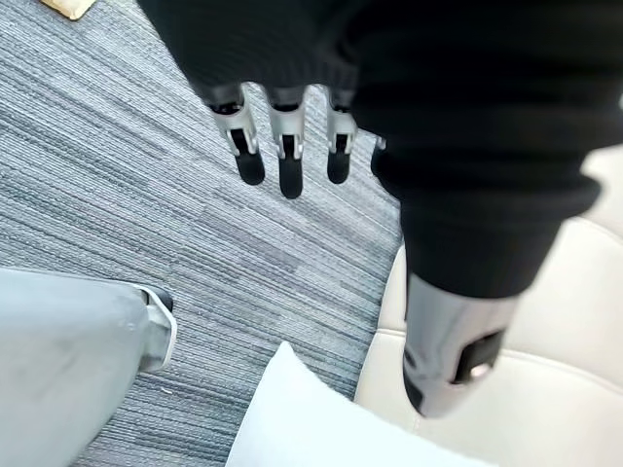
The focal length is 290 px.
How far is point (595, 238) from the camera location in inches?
14.41

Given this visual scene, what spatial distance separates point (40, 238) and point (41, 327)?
1.267 ft

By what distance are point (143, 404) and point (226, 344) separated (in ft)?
0.436

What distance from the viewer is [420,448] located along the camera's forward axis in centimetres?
13.4

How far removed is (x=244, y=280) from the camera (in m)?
0.518

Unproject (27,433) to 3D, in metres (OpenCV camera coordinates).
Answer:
(-0.104, 0.069, 0.102)

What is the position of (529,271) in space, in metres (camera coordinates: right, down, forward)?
(0.044, 0.006, 0.062)

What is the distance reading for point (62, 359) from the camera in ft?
0.382

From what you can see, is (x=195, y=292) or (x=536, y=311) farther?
(x=195, y=292)

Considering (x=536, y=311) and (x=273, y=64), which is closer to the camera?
(x=273, y=64)

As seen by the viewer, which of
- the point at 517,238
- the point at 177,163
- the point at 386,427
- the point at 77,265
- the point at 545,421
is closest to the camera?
the point at 517,238

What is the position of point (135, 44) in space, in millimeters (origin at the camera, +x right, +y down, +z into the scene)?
(-301, -324, 483)

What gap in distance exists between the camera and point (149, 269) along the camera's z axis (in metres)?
0.447

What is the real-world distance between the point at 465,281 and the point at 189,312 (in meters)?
0.479

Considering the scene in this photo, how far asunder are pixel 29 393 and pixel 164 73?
1.789 ft

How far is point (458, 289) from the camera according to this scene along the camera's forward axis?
6.6 cm

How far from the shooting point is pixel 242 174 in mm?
162

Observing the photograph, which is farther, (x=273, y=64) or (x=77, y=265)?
(x=77, y=265)

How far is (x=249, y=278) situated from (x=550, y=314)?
0.434m

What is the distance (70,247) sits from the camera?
0.405 meters

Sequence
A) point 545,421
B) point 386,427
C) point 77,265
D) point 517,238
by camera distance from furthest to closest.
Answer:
1. point 77,265
2. point 545,421
3. point 386,427
4. point 517,238

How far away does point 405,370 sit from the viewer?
0.303 ft

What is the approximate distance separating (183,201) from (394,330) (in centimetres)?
42.5
